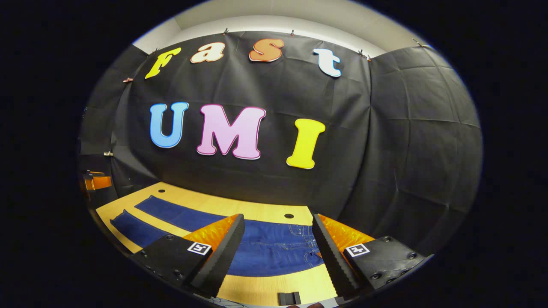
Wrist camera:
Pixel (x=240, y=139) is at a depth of 71 centimetres.
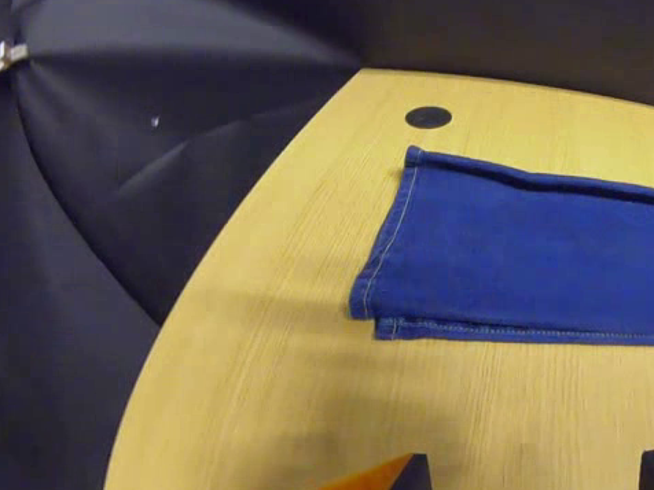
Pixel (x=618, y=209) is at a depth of 32 centimetres.
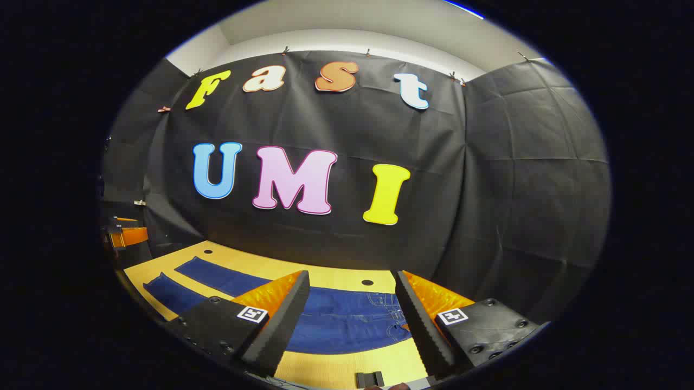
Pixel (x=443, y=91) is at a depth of 66 centimetres.
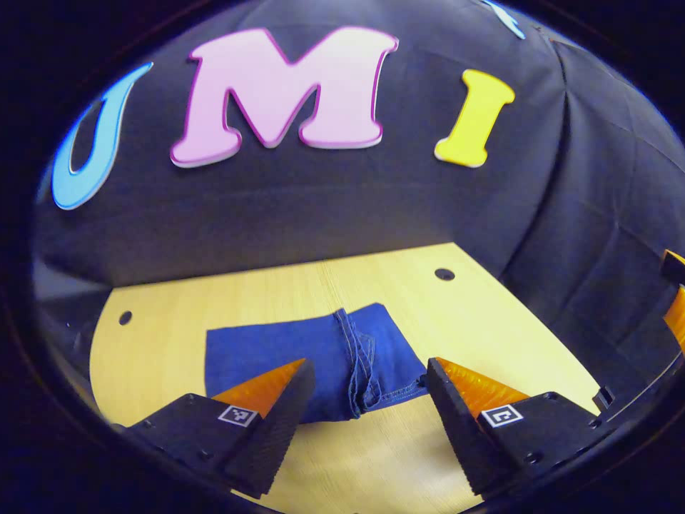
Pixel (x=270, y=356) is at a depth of 33 centimetres.
